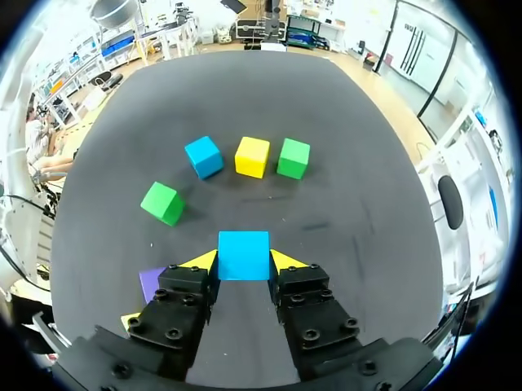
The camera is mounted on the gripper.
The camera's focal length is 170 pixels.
Would a student be correct in claiming the camera is closer to the yellow cube at 253,151 than to the blue cube at 243,250? Answer: no
If someone behind the camera can't find the green cube at 161,201, should I say check to the left or right of the blue cube at 243,250? Answer: left
If the blue cube at 243,250 and the green cube at 161,201 were towed in a line straight toward the camera, would the blue cube at 243,250 be in front? Answer: yes
Shove the green cube at 161,201 away from the yellow cube at 253,151: does it go right or left in this picture? Answer: left
In a coordinate system for this image where y increases upward, would the yellow cube at 253,151 get a higher y value than the blue cube at 243,250? Answer: yes
